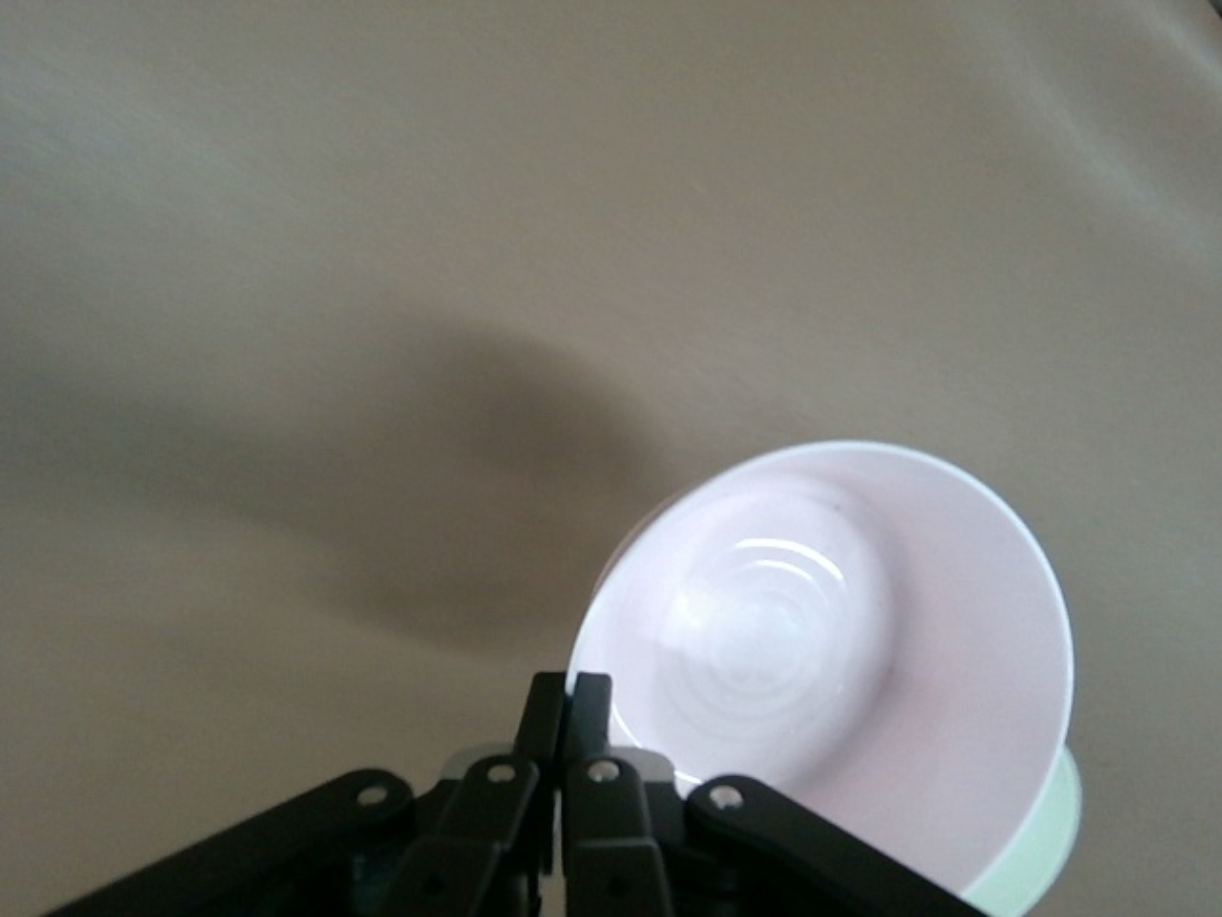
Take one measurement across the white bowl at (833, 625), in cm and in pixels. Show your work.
Real size: about 10.6 cm
Edges: (620, 552), (1068, 721)
Size in the image = sqrt((1068 - 620)^2 + (721 - 552)^2) = 479 px
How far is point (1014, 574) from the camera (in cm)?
16.6
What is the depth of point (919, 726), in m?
0.19
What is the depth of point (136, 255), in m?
0.23
